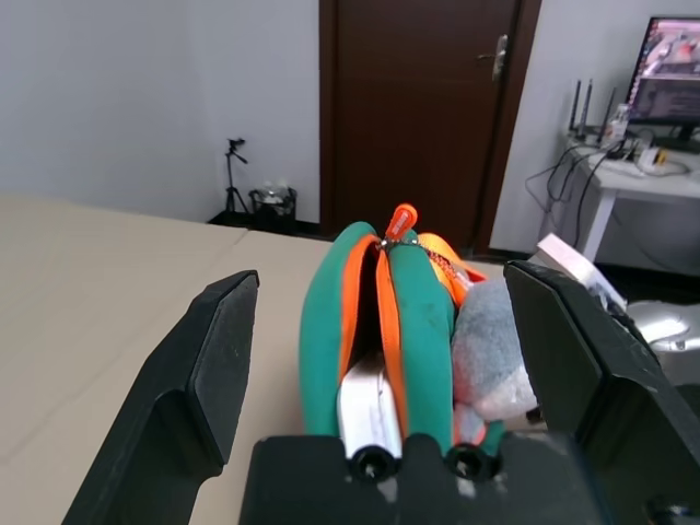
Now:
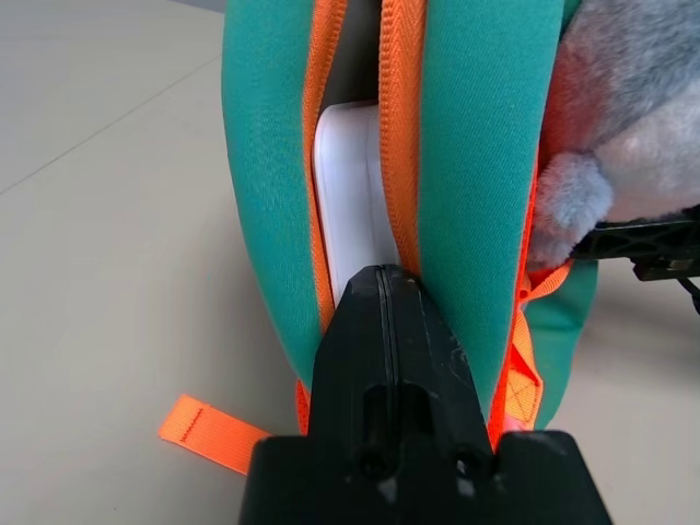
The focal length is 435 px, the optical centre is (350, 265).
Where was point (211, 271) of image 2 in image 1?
[237, 453]
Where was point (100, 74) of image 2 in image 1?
[123, 293]
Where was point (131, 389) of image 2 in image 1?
out of view
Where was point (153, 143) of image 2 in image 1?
hidden
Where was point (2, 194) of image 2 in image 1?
[67, 410]
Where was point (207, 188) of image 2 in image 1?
hidden
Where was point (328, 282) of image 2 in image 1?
hidden
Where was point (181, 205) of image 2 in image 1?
hidden
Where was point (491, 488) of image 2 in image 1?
on the gripper
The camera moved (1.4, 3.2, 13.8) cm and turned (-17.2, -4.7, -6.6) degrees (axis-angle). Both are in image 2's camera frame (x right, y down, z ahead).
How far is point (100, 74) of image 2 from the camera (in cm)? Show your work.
Match in image 1: (123, 293)
Lens distortion: small
Corrected for the turn = (123, 293) rotated by (17.2, 4.7, 6.6) degrees = (166, 138)
Parallax in x = 166 - 100 = 66 px
Pixels from centre = 166 - 350 = -184 px
Depth = (focal length · move right - pixels from centre · move ahead) / parallax = (435 · 1.4 - (-184) · 13.8) / 66 = (609 - (-2539.2)) / 66 = 3148.2 / 66 = 47.7 cm
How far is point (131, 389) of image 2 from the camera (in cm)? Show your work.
Match in image 1: out of view, so can't triangulate
Depth ≈ 23.5 cm
